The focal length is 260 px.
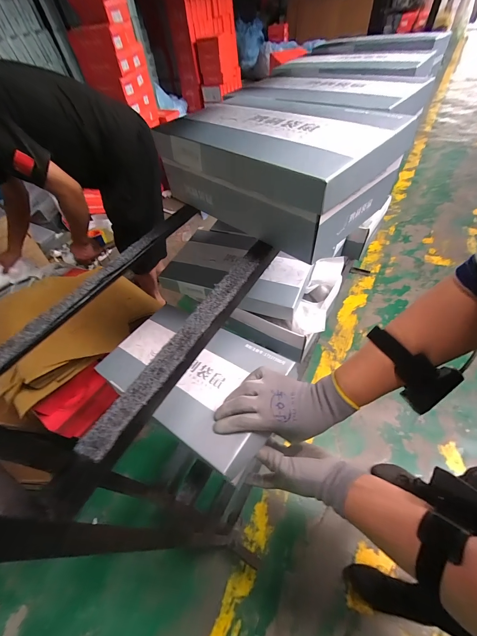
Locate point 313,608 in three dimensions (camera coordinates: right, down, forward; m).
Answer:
(0.242, 0.934, 0.849)

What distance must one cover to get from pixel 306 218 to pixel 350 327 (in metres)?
1.329

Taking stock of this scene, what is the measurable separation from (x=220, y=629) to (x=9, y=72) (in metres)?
1.845

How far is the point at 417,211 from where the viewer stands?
2.229 metres

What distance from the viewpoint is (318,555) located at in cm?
93.2

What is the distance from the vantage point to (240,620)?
0.837 metres

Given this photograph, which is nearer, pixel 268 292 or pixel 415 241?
pixel 268 292

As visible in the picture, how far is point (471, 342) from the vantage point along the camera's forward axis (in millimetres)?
295

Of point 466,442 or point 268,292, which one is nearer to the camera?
point 268,292

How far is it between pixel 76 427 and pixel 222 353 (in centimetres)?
78.5

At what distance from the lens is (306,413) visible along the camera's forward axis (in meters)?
0.354

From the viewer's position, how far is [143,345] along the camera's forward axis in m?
0.519

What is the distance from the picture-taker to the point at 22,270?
1.369 m

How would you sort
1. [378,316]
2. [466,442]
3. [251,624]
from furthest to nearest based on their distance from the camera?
[378,316], [466,442], [251,624]

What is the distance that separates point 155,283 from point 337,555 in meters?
1.449

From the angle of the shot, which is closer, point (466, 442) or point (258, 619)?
point (258, 619)

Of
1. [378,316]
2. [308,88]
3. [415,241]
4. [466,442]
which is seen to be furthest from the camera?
[415,241]

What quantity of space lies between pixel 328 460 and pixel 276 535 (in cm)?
85.2

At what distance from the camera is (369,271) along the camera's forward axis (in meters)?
1.797

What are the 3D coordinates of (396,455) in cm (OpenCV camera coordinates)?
(66.6, 57.6, 110.8)

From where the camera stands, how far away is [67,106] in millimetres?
921

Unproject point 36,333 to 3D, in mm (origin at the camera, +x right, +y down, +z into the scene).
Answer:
(-242, 18, 316)

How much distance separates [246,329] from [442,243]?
199.5 centimetres
